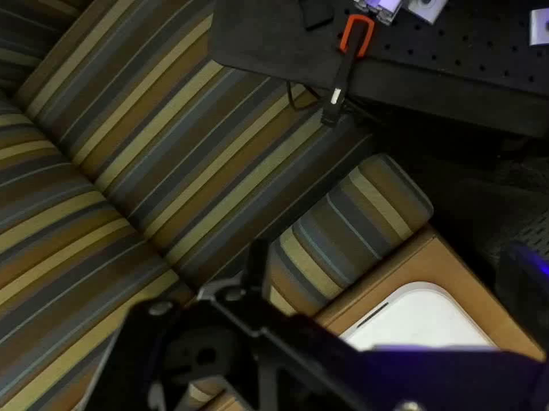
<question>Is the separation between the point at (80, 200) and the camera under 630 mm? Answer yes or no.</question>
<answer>no</answer>
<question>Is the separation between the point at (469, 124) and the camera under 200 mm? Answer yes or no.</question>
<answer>no</answer>
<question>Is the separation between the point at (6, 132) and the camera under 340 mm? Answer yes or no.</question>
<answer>no</answer>
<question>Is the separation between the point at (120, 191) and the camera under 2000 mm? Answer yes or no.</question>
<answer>yes</answer>
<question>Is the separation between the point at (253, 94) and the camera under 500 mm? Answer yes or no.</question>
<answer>no</answer>
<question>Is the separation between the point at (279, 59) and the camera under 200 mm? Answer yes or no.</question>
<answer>no</answer>
